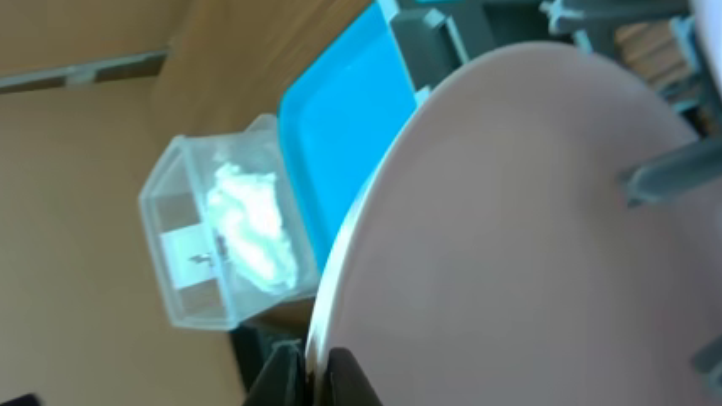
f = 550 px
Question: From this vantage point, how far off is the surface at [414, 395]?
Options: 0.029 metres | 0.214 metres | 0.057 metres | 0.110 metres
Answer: 0.110 metres

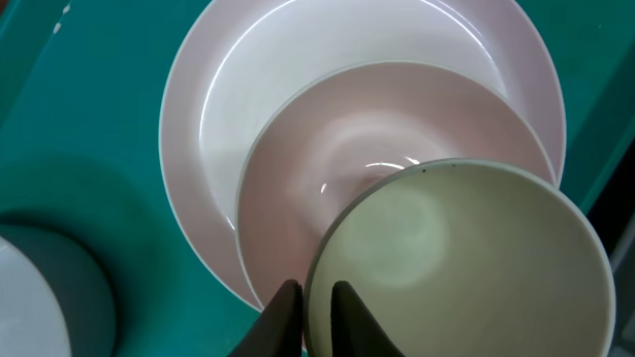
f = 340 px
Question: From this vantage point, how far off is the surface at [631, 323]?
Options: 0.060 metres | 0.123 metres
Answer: 0.123 metres

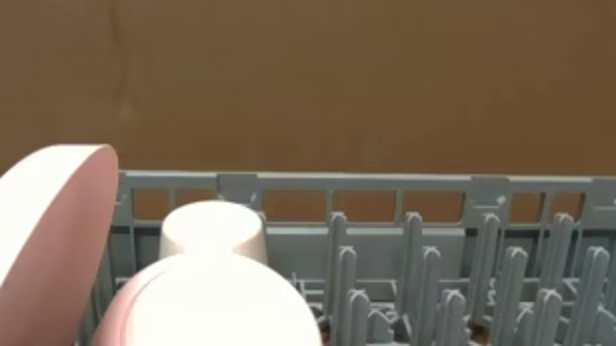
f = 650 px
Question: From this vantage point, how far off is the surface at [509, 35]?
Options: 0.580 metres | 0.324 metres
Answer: 0.580 metres

